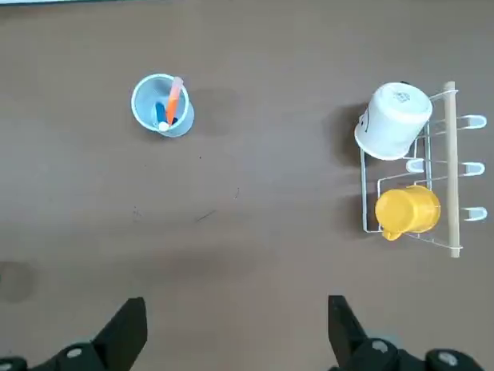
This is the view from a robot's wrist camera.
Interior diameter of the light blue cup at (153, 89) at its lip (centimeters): 8.1 centimetres
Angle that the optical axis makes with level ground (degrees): 88°
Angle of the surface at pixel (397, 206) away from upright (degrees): 40°
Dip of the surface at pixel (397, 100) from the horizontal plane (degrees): 33°
